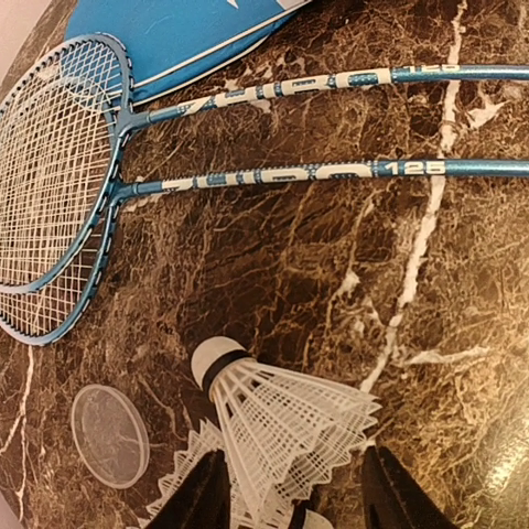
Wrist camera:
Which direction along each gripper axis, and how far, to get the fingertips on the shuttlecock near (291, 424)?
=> Left by 0.1 inches, down by 1.0 inches, forward by 1.6 inches.
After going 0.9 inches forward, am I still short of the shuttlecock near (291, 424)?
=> Yes.
